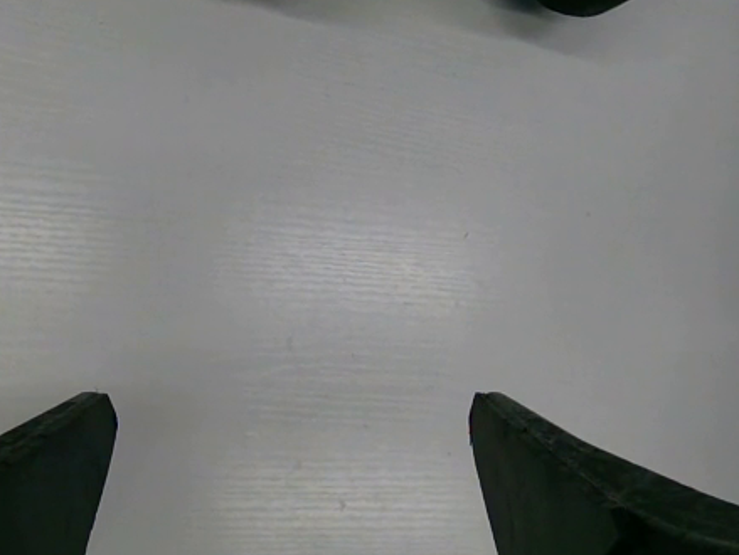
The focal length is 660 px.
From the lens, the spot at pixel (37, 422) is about 12 cm away.
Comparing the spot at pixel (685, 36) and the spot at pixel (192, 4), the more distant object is the spot at pixel (685, 36).
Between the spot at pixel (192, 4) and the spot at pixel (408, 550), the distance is 27 cm.
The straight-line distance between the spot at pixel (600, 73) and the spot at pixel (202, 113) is 22 cm.
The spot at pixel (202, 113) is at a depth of 29 cm.
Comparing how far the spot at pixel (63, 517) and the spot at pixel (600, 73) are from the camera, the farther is the spot at pixel (600, 73).
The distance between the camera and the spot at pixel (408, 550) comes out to 32 cm.
